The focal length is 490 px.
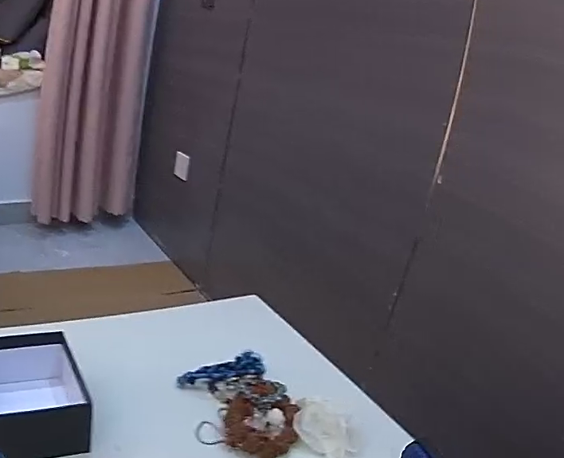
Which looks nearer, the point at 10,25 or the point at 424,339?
the point at 424,339

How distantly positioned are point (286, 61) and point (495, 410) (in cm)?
96.7

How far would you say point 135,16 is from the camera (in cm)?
175.1

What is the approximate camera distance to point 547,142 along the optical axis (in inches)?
28.19

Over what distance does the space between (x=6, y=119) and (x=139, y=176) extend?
0.638 metres

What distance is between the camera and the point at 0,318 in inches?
49.01

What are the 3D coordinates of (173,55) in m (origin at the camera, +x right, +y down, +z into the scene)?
(-0.398, -0.690, 1.805)

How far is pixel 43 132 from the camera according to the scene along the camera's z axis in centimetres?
169.6

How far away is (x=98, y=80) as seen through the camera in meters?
1.734

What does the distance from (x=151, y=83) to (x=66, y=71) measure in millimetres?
395

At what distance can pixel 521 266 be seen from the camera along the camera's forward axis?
759mm

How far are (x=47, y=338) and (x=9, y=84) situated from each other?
5.361ft

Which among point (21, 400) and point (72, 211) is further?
point (72, 211)

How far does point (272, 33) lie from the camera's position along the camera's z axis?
4.282ft

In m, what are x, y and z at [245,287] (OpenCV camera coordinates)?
(-0.106, 0.170, 1.429)

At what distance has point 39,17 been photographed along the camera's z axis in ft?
6.038

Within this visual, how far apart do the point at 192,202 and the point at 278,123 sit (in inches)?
20.93

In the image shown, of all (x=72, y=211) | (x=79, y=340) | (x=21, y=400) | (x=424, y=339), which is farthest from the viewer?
(x=72, y=211)

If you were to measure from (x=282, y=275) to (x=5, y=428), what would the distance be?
3.272 ft

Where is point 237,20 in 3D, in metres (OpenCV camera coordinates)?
(-0.115, -0.660, 1.442)

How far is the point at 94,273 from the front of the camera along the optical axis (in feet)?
5.333

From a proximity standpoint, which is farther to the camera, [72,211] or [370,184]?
[72,211]

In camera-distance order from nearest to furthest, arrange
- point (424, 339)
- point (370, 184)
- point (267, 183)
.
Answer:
point (424, 339)
point (370, 184)
point (267, 183)
